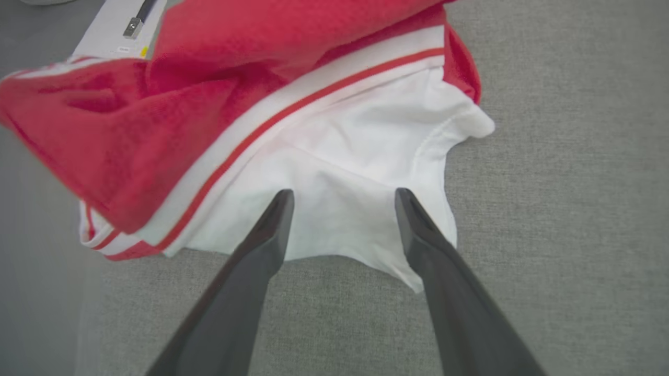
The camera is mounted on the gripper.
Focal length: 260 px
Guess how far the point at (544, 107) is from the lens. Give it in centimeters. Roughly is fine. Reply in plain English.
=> It's about 15 cm away.
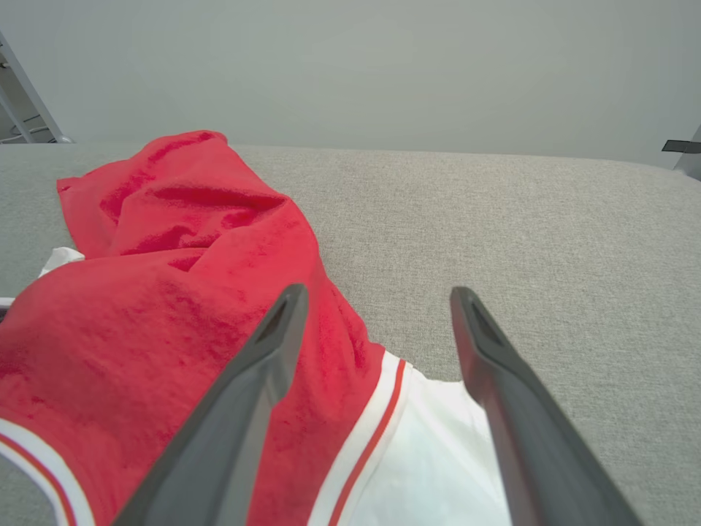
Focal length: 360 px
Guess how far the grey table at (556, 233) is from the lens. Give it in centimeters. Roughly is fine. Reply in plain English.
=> It's about 28 cm away.
